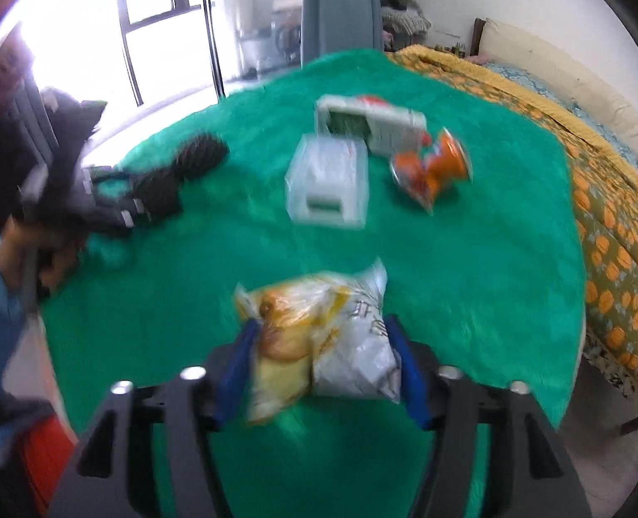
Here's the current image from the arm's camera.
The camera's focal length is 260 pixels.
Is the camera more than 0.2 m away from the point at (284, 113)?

Yes.

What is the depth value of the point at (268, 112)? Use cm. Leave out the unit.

35.5

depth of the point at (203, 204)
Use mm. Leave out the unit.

218

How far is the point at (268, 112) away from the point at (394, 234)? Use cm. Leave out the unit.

30.4

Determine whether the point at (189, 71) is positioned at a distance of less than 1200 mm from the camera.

No.

